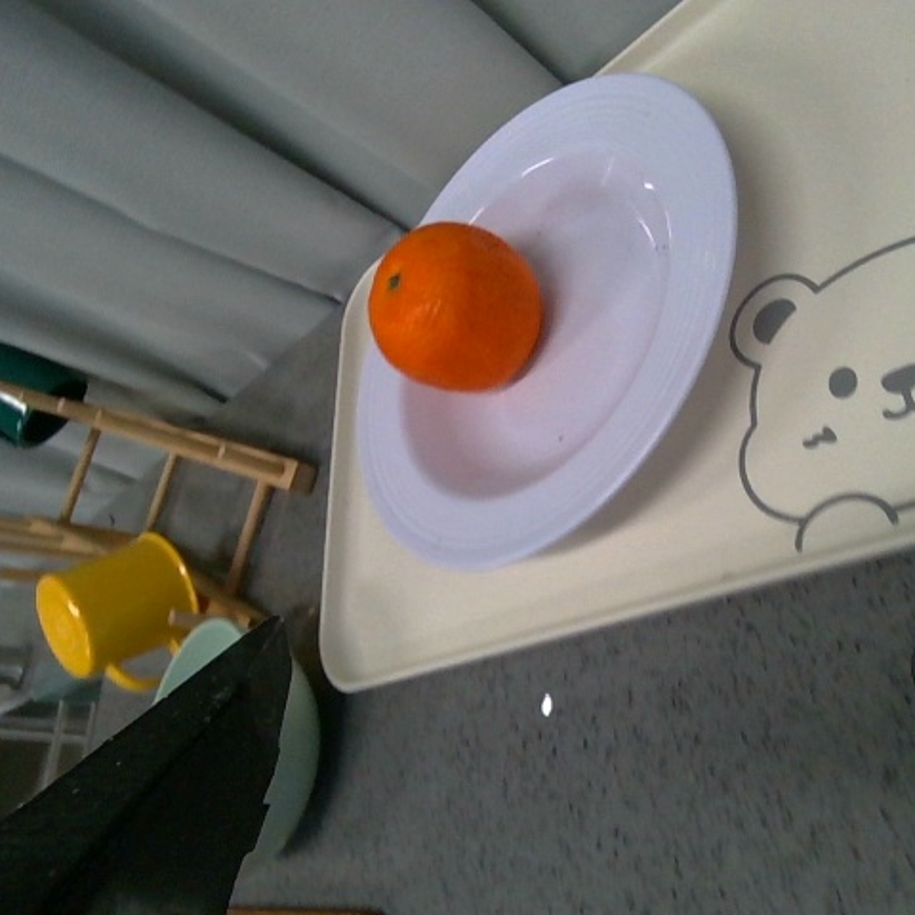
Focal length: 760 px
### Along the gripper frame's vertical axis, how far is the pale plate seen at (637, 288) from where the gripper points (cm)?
Move the gripper 2.6 centimeters down.

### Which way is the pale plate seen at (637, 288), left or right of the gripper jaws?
Right!

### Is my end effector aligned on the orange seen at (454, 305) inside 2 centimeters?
no

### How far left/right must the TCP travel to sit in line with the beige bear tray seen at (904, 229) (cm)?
About 11.2 centimeters right, I think.

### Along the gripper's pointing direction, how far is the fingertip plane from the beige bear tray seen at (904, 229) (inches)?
Approx. 6.7 inches.

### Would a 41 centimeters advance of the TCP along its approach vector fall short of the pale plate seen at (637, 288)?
no

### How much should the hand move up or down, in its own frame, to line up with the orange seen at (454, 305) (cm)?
It's 3.0 centimeters down in the gripper's frame.

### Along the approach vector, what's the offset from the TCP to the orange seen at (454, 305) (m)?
Still 0.230 meters.

